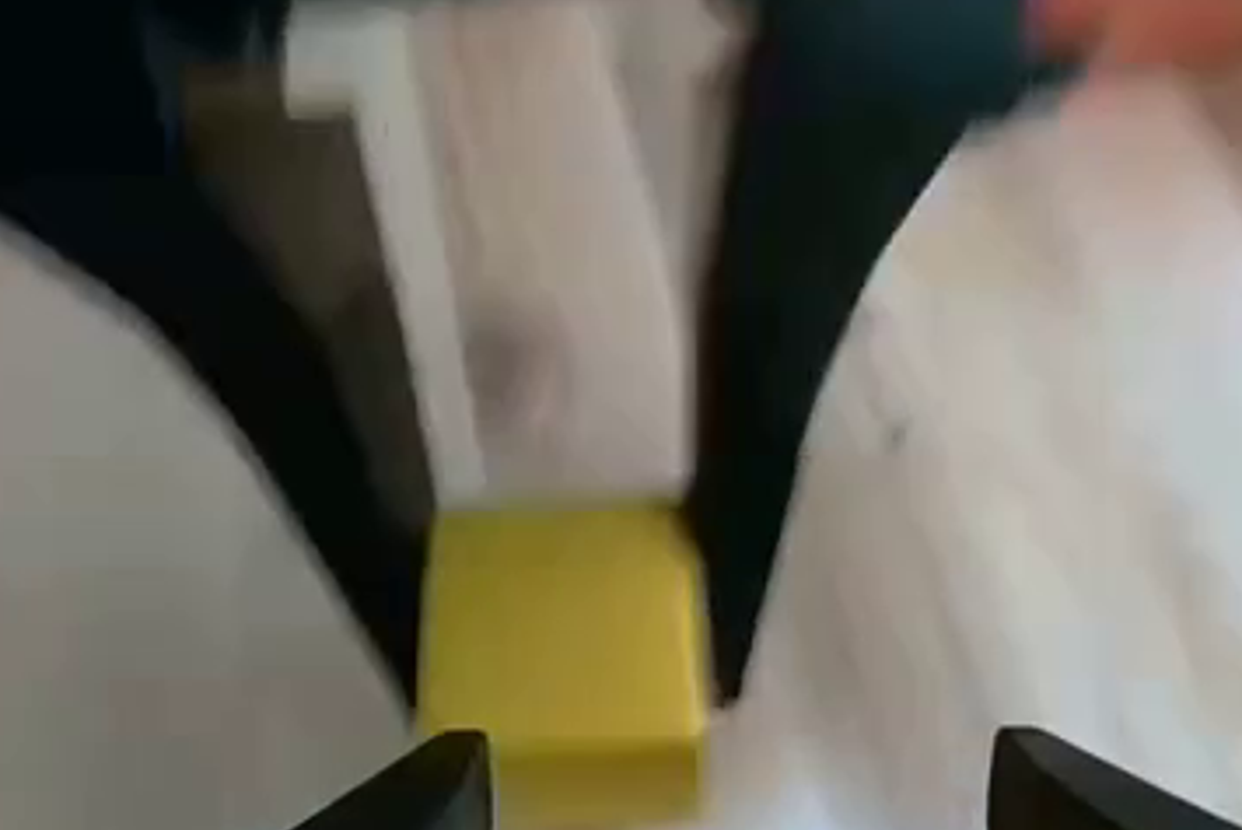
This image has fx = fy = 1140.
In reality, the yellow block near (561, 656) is 0.029 metres wide.
